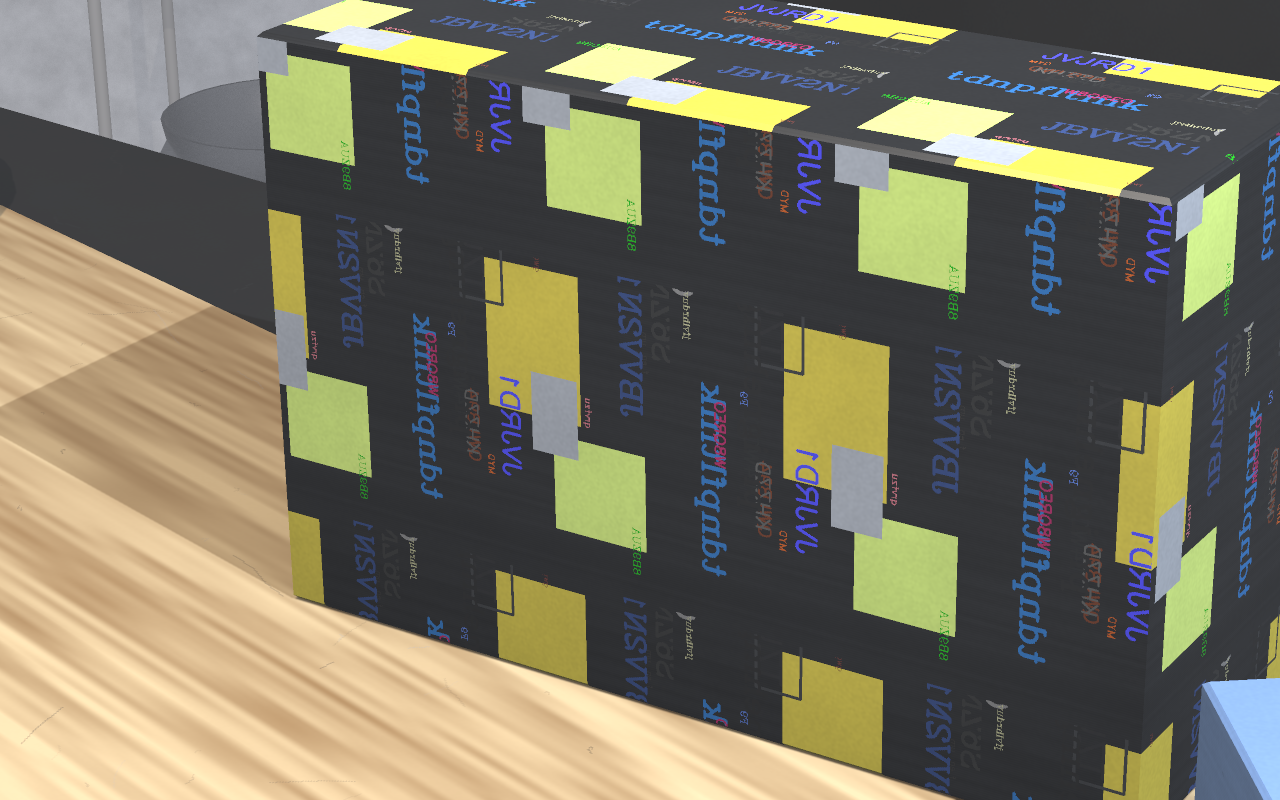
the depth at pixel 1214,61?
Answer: Maybe 868 millimeters.
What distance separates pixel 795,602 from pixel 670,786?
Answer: Just about 35 millimeters.
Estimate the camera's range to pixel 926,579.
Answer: 463 millimeters.
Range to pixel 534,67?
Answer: About 480 millimeters.
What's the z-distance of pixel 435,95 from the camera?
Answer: Estimated at 485 millimeters.
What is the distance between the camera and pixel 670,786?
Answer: It's about 480 millimeters away.
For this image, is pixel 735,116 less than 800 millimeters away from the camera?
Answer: Yes.
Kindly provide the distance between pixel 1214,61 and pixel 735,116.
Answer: approx 442 millimeters
